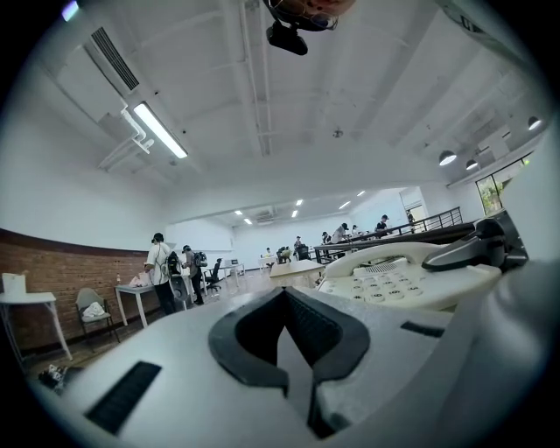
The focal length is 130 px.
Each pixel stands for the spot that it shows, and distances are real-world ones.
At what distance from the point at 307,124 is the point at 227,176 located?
2262 millimetres

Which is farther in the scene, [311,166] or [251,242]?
[251,242]

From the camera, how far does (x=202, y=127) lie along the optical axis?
6.285 ft

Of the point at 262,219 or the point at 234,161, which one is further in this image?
the point at 262,219

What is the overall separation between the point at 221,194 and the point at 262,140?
1586mm

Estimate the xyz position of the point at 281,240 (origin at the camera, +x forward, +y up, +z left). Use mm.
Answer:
(4885, -655, 1)

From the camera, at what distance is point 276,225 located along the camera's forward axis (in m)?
4.938

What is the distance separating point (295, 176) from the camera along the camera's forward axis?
3.135m

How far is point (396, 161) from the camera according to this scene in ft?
10.990

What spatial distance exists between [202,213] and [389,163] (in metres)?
5.668

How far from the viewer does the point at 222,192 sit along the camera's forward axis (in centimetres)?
299.5

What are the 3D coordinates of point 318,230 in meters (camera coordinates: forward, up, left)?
(5.013, -0.307, -1.464)

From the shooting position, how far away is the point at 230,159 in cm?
299.6

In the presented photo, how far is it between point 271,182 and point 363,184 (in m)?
2.509

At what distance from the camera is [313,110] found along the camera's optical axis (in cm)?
223.2

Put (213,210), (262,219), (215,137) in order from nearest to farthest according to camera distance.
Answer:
1. (215,137)
2. (213,210)
3. (262,219)

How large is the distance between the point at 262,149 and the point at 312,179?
4.829ft

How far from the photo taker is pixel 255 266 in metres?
4.728

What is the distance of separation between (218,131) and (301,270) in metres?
2.918

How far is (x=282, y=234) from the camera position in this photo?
16.119 ft

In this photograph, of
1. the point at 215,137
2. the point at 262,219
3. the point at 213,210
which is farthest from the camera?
the point at 262,219

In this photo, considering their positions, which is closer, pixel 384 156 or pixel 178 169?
pixel 178 169

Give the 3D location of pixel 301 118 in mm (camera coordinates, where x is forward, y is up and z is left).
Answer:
(2387, 2245, -432)
